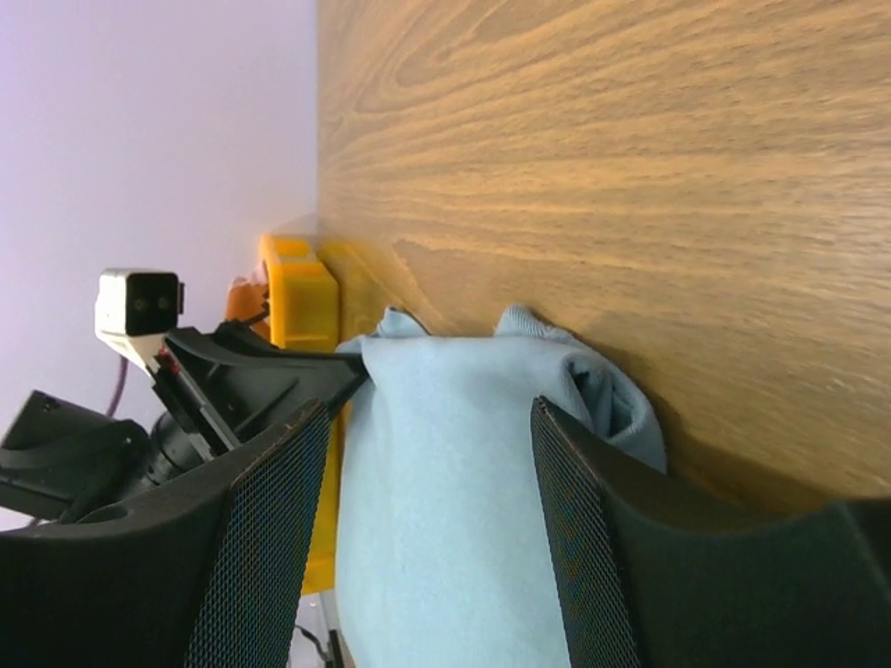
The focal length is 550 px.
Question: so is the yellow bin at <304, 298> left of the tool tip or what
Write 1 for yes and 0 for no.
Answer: 1

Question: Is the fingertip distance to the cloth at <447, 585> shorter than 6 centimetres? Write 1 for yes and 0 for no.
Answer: 0

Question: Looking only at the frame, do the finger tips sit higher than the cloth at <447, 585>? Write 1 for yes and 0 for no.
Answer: 1

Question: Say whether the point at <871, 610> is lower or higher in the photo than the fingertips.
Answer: lower

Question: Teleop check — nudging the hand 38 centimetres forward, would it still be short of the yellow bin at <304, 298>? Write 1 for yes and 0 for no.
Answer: 0

